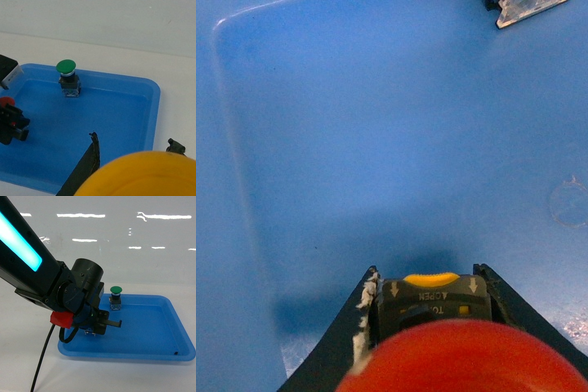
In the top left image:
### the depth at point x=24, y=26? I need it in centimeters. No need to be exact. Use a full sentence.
From where the picture was taken, point x=24, y=26 is about 70 centimetres away.

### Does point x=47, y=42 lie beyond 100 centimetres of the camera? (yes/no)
no

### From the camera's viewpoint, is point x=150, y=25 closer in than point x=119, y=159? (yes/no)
no

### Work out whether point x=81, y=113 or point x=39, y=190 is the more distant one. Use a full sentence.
Seen from the camera, of point x=81, y=113 and point x=39, y=190 the further one is point x=81, y=113.

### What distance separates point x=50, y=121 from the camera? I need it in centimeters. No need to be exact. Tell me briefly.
The camera depth at point x=50, y=121 is 45 centimetres.

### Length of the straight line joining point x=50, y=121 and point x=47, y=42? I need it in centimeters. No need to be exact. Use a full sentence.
The segment joining point x=50, y=121 and point x=47, y=42 has a length of 28 centimetres.

